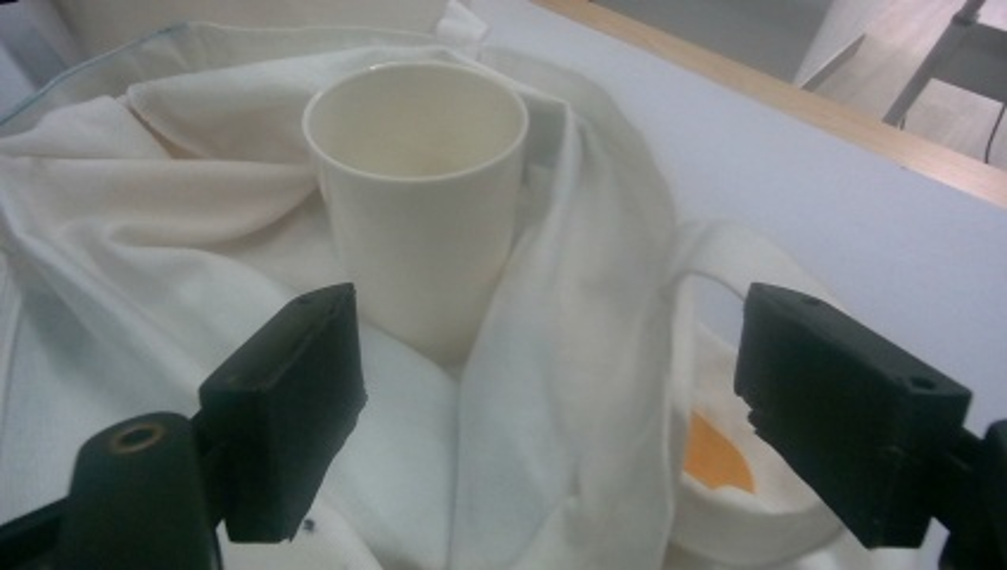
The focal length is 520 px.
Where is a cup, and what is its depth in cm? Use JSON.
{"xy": [442, 243], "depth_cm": 16.5}
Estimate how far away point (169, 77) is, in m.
0.211
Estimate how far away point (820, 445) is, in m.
0.076
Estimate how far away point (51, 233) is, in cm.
19.0
